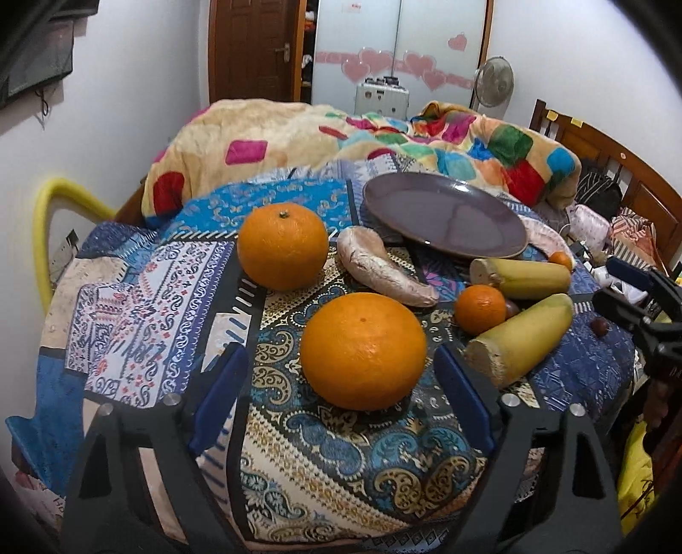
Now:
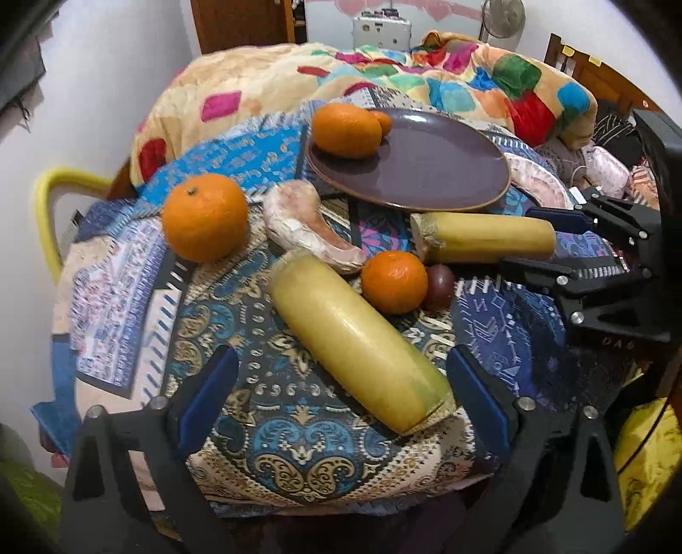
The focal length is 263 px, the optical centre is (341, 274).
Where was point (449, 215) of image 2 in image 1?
[499, 260]
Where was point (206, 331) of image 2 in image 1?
[293, 357]
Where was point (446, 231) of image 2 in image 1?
[500, 270]
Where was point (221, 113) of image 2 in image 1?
[247, 159]
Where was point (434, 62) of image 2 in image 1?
[433, 132]
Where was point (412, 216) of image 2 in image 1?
[476, 260]
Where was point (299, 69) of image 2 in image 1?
[320, 129]
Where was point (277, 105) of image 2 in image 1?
[303, 159]
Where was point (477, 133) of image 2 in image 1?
[494, 198]
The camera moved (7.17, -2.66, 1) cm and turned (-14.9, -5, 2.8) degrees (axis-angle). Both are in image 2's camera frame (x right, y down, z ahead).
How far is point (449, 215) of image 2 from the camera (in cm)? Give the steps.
Same point in image 1: (499, 260)
Lens distortion: too large to triangulate
Depth ≈ 15.0 cm
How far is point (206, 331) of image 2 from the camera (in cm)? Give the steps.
Same point in image 1: (293, 357)
Lens distortion: too large to triangulate
Depth ≈ 14.8 cm
